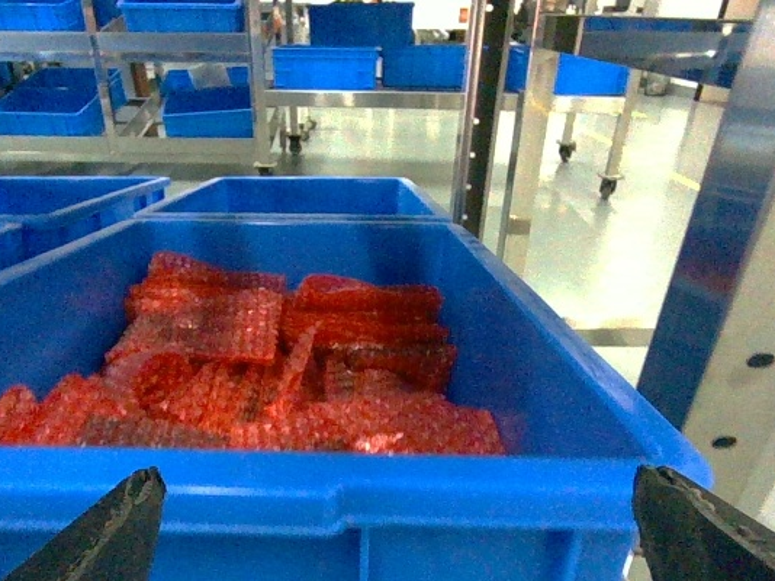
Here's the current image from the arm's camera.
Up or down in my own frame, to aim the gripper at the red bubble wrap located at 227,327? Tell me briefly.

It's down in the gripper's frame.

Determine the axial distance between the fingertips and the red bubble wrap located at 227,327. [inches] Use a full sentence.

Counting only the direction the gripper points, the red bubble wrap located at 227,327 is ahead of the jaw tips by 14.2 in.

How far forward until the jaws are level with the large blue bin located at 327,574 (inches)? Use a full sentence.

Along where the gripper points, the separation between its tips and the large blue bin located at 327,574 is 2.1 in.

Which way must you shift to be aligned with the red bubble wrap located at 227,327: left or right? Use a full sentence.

Horizontally, the red bubble wrap located at 227,327 is offset from the gripper to the left.

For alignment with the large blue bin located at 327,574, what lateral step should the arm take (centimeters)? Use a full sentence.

Measured sideways from the fingers, the position of the large blue bin located at 327,574 is 1.5 cm left.

